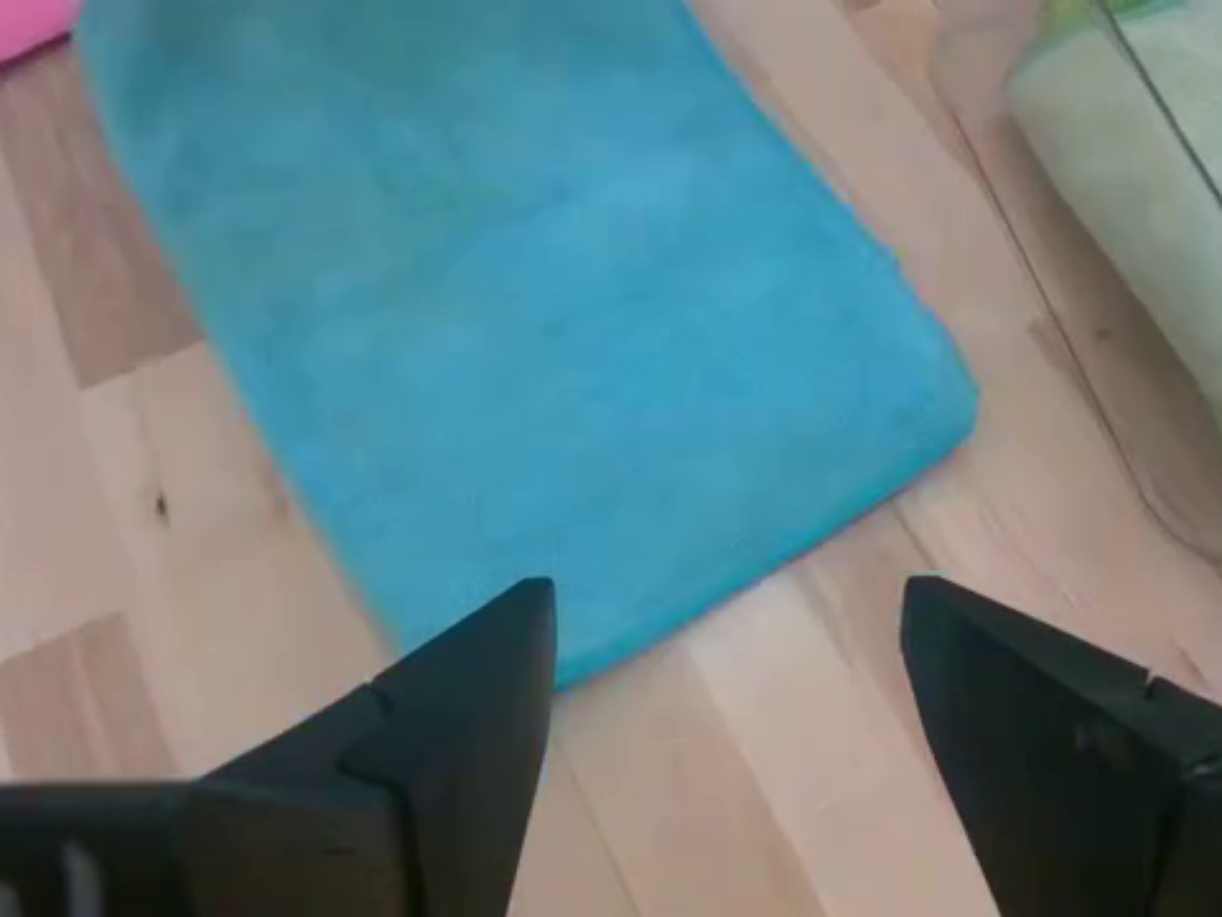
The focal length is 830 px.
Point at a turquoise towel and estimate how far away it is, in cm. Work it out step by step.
Position in the image: (589, 355)
Edge pixels: (246, 398), (746, 98)
Apparent size = √((746 - 246)² + (398 - 98)²) = 583 px
Real size ≈ 20.5 cm
Depth = focal length · real size / apparent size = 830 · 20.5 / 583 = 29.2 cm
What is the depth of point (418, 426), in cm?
26.1
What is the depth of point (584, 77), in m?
0.306
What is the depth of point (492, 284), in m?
0.279
